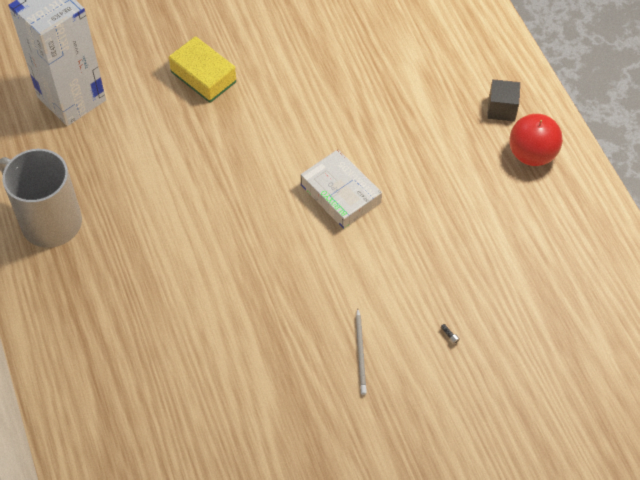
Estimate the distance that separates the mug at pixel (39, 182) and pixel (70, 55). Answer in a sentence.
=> In the real scene, the mug at pixel (39, 182) and pixel (70, 55) are separated by 0.6 feet, point to point.
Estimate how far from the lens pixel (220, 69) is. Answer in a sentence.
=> The camera sees pixel (220, 69) at a depth of 5.7 feet.
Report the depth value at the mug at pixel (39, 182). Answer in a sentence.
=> From where the picture was taken, the mug at pixel (39, 182) is about 5.3 feet away.
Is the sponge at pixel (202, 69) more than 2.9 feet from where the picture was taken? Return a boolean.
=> true
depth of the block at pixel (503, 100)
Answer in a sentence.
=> By my estimate, the block at pixel (503, 100) is 5.6 feet from the camera.
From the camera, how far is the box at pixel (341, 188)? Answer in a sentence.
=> The camera sees the box at pixel (341, 188) at a depth of 5.3 feet.
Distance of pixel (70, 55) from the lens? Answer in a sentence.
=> Pixel (70, 55) sits 5.3 feet from the camera.
